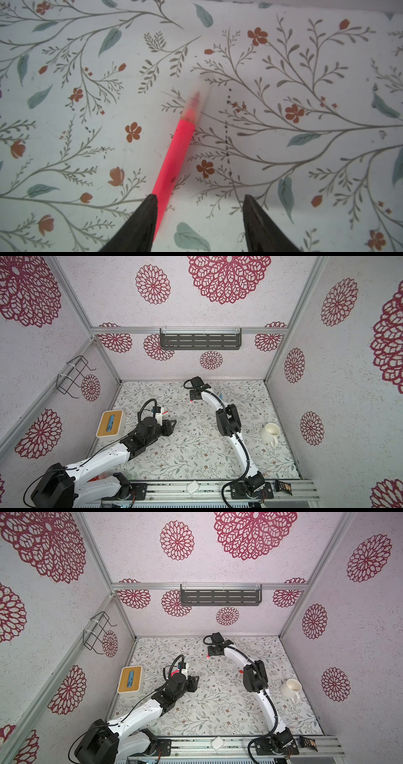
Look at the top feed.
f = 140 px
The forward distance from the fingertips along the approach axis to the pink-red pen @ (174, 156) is 3.3 centimeters.
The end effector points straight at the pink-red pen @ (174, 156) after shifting 2.0 centimeters to the left and 0.9 centimeters up.
